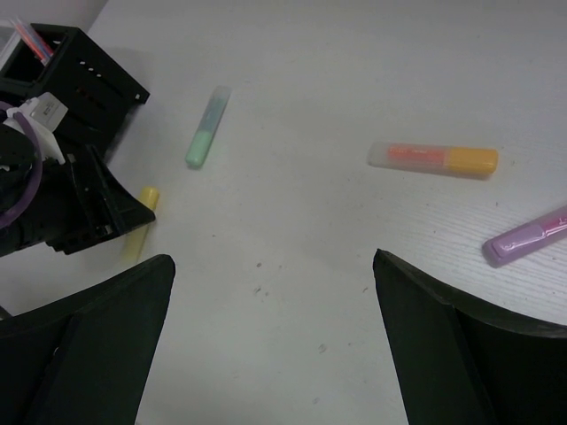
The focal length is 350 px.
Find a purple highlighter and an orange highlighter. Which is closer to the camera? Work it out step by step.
Purple highlighter: pixel (527, 239), depth ≈ 29.1 cm
Orange highlighter: pixel (434, 159), depth ≈ 33.9 cm
Compare the depths: 29.1 < 33.9
Answer: purple highlighter
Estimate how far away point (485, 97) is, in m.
0.357
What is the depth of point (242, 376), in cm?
34.8
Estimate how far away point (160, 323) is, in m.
0.134
